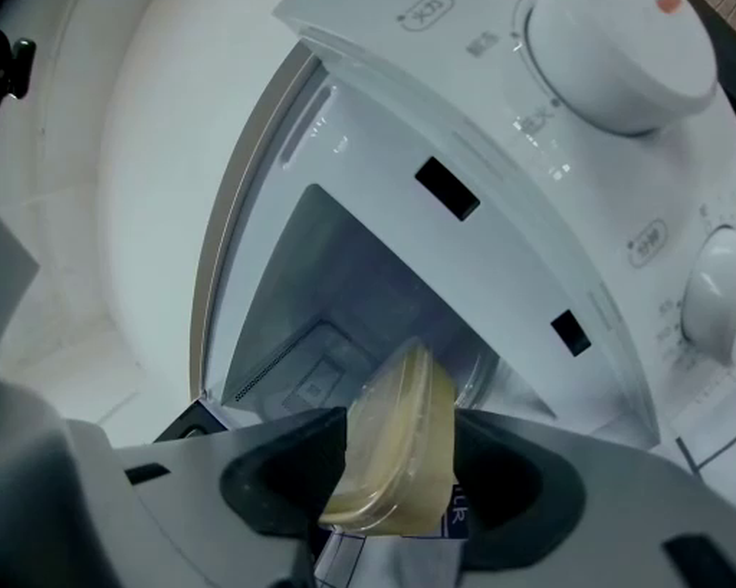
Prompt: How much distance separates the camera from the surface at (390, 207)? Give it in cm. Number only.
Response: 7.9

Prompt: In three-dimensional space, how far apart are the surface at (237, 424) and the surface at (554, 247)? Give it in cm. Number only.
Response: 33.0

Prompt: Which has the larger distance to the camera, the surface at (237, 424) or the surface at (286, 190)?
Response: surface at (237, 424)

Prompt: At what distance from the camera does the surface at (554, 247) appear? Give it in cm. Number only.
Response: 5.8

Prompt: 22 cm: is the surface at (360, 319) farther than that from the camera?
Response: Yep.

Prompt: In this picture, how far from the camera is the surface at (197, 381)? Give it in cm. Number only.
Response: 20.5

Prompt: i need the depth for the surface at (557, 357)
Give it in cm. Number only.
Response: 7.3

